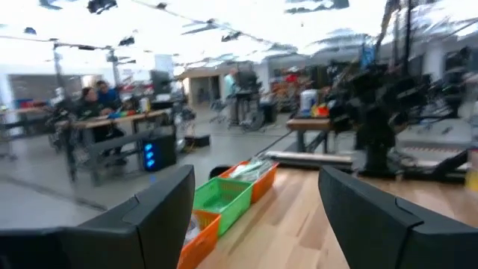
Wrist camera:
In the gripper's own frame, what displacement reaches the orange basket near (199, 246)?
left: 3.0 inches, down: 9.5 inches and forward: 8.1 inches

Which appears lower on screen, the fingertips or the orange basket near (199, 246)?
the orange basket near (199, 246)

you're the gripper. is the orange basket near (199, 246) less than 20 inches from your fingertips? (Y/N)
Y

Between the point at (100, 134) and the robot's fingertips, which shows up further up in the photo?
the point at (100, 134)

